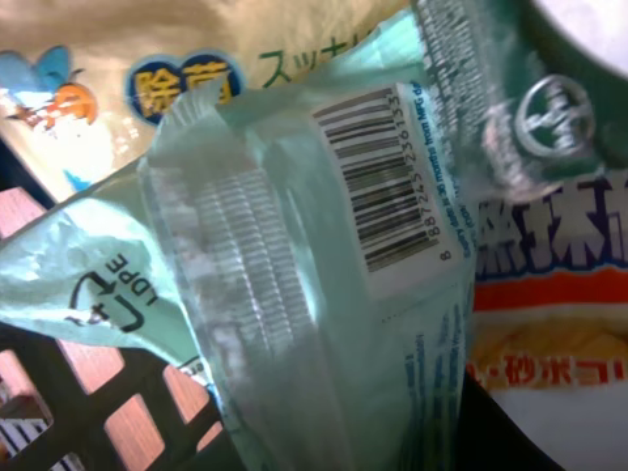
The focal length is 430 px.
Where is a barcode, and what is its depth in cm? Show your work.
Location: (363, 124)
Edges: (353, 97), (409, 256)
Apparent size = sqrt((409 - 353)^2 + (256 - 97)^2) = 169 px
Physical size: about 2.6 cm
Depth = focal length * physical size / apparent size = 430 * 2.6 / 169 = 6.6 cm
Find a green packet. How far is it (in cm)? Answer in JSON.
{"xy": [287, 221], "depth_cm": 6.0}
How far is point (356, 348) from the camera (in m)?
0.06
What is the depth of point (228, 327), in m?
0.06
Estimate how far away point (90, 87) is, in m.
0.07
